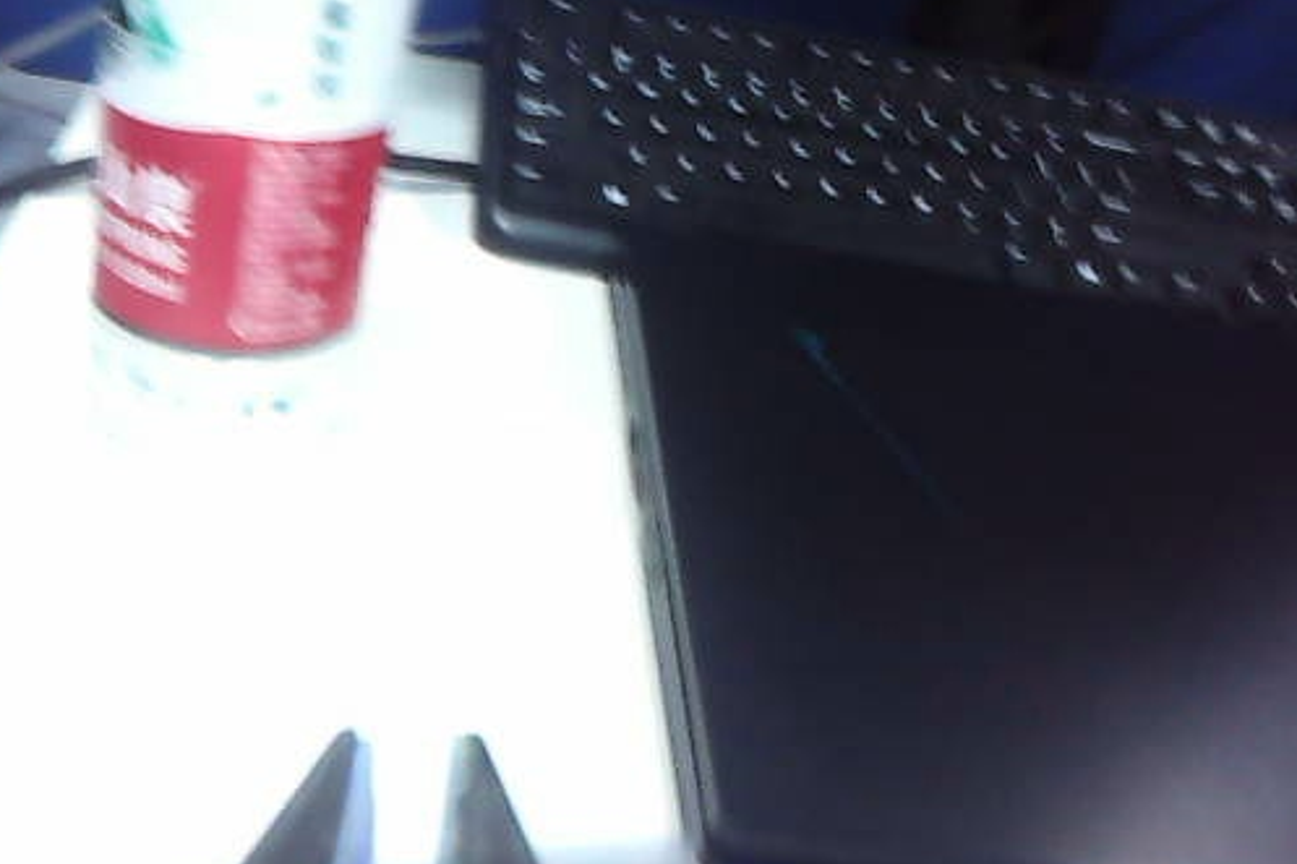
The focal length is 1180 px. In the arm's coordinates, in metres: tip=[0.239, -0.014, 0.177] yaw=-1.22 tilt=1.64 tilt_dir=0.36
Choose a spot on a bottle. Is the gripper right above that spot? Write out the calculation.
Bottle: at (257, 58)
Where the gripper would land: below the picture
Gap right in the picture ≈ -0.046 m
Gap up in the picture ≈ 0.157 m
Picture right, in the arm's axes = (cos(yaw), sin(yaw)) = (cos(-1.22), sin(-1.22)) = (0.344, -0.939)
Picture up, in the arm's axes = (-sin(yaw), cos(yaw)) = (0.939, 0.344)
Move = gap right × picture right + gap up × picture up = -0.046 × (0.344, -0.939) + 0.157 × (0.939, 0.344) = (0.132, 0.097) m
New position = tip + move = (0.239, -0.014) + (0.132, 0.097) = (0.371, 0.083) m
Length of the move = √(0.132² + 0.097²) = 0.164 m
Lined up (within 0.02 m)? 0.164 ≥ 0.02, so no
